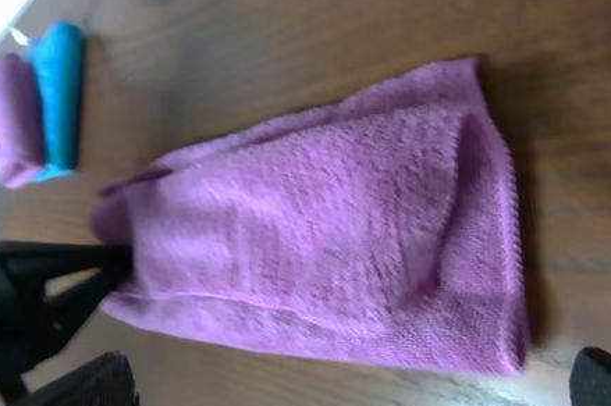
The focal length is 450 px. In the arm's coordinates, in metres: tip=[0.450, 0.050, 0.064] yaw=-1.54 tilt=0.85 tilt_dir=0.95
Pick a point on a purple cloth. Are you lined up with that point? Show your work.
Purple cloth: at (318, 228)
Spot straight below the gripper: (477, 339)
Error right in the picture ≈ -0.062 m
Error up in the picture ≈ 0.035 m
Picture right, in the arm's axes = (cos(yaw), sin(yaw)) = (cos(-1.54), sin(-1.54)) = (0.031, -1.000)
Picture up, in the arm's axes = (-sin(yaw), cos(yaw)) = (1.000, 0.031)
Move = error right · picture right + error up · picture up = -0.062 · (0.031, -1.000) + 0.035 · (1.000, 0.031) = (0.033, 0.063) m
Goal = tip + move = (0.450, 0.050) + (0.033, 0.063) = (0.483, 0.113) m
Distance to move = √(0.033² + 0.063²) = 0.071 m
Lined up (within 0.02 m)? 0.071 ≥ 0.02, so no
